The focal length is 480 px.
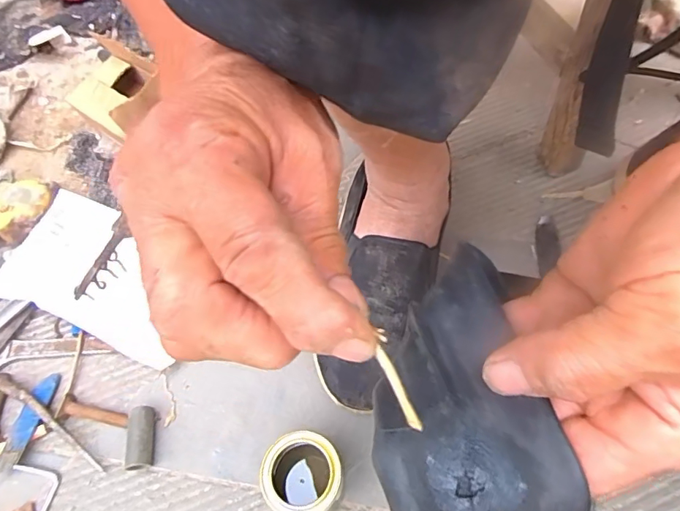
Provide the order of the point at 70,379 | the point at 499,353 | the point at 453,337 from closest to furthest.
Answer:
the point at 499,353 < the point at 453,337 < the point at 70,379

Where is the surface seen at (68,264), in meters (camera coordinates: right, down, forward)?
(-0.248, 0.008, 0.437)

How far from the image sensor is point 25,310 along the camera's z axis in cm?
44.9

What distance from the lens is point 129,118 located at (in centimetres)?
48.3

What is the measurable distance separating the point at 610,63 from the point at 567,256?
125 millimetres

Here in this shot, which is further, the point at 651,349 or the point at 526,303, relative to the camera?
the point at 526,303

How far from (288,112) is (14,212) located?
1.481 feet

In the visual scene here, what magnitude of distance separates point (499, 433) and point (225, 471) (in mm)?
283

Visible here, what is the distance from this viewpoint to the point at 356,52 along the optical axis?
13.4cm

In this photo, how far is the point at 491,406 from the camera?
0.530 ft

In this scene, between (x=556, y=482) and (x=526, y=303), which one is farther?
(x=526, y=303)

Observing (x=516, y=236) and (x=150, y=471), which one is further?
(x=516, y=236)

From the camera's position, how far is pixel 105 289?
1.410ft

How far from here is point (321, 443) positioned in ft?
1.063

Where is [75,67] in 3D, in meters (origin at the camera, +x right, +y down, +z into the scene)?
(-0.366, -0.260, 0.664)

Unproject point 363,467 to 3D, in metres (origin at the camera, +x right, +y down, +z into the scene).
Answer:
(0.018, 0.163, 0.367)

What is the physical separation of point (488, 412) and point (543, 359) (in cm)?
2.9

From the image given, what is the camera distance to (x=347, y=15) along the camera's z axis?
126mm

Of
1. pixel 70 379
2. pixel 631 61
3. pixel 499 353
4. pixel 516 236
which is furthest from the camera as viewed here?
pixel 516 236

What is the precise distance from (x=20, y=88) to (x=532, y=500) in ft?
2.432

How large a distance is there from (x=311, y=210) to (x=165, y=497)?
0.319 metres

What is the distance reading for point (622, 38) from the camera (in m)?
0.237

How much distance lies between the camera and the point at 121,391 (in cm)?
41.5
